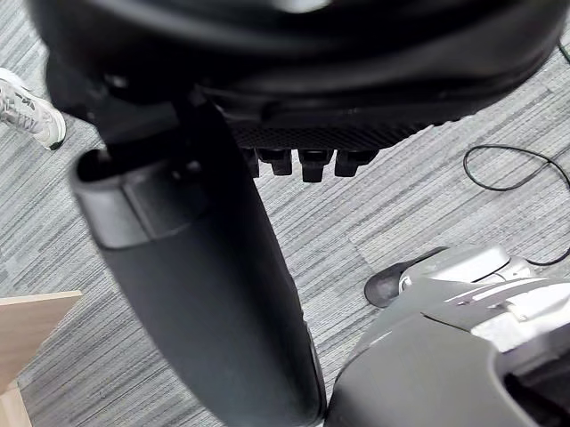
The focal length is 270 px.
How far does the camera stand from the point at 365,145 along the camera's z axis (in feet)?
0.267

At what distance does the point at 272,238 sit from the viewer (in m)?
0.066

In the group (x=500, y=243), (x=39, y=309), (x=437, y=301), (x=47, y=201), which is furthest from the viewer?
(x=47, y=201)

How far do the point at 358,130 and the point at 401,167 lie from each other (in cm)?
56.9

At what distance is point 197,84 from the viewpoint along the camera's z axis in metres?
0.049

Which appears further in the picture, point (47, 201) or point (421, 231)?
point (47, 201)

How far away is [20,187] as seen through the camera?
87.2cm

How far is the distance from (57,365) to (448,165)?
3.822 ft

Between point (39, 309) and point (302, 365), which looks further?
point (39, 309)

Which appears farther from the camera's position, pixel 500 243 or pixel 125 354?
pixel 125 354

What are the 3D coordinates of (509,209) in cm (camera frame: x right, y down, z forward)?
(43.2, -1.4, 52.9)

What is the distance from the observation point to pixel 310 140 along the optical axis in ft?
0.245

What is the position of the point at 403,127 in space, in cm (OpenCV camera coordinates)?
(2.8, -2.2, 6.7)

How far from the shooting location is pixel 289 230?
0.630 metres

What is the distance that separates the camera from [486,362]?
0.084 m

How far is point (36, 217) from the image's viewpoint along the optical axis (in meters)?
0.838

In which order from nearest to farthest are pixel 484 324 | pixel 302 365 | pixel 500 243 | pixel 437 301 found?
pixel 302 365 < pixel 484 324 < pixel 437 301 < pixel 500 243

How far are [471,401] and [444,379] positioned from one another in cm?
1.2

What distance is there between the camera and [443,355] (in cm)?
9.4

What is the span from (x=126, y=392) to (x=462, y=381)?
0.888 m

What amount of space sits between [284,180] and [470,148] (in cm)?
40.4

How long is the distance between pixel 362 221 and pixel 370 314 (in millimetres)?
197

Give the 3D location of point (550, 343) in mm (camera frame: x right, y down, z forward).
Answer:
(83, 40, 83)
